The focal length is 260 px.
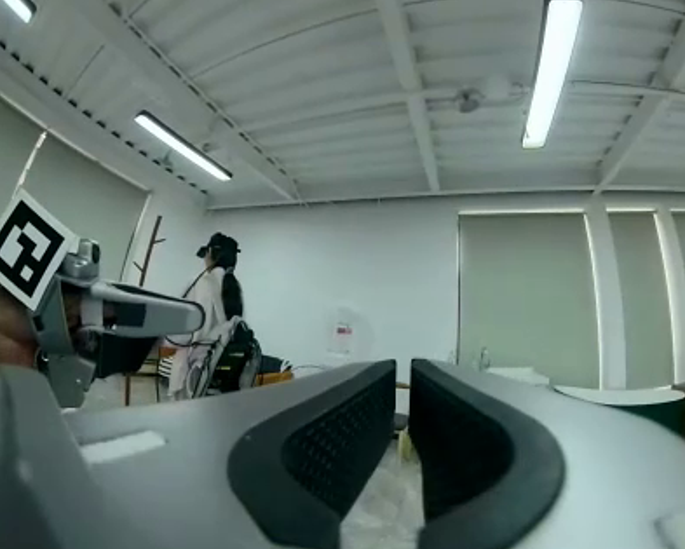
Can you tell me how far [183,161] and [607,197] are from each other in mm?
5303

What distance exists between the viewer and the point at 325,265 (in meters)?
3.23

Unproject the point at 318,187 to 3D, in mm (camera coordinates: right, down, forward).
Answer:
(-338, -1106, 3314)

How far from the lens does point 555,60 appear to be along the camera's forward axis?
2.600 ft

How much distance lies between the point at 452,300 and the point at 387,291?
0.70 meters

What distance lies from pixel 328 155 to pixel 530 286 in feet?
8.35

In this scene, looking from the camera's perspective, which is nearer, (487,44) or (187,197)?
(487,44)

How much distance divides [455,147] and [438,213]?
84.4cm

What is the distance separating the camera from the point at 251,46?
1435 mm

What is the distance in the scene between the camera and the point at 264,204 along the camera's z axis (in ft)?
12.10

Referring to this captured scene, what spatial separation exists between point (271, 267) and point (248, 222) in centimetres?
90.7

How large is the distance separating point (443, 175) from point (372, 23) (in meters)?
1.80

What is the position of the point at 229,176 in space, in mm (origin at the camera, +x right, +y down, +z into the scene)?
(-1256, -1009, 2725)

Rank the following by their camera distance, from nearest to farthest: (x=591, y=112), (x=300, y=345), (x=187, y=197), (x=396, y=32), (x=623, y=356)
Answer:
1. (x=396, y=32)
2. (x=591, y=112)
3. (x=623, y=356)
4. (x=300, y=345)
5. (x=187, y=197)

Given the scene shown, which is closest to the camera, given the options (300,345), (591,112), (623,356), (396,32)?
(396,32)

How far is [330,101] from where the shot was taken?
1878 mm

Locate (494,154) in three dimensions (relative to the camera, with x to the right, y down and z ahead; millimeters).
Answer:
(1436, -1148, 2086)

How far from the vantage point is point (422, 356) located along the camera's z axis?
8.381 feet

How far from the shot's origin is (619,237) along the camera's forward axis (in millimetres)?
1883

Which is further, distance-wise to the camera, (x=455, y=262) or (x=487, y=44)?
(x=455, y=262)

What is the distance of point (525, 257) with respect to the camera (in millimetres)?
2341

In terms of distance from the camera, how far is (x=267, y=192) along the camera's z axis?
368.9cm

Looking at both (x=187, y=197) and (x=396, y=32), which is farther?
(x=187, y=197)
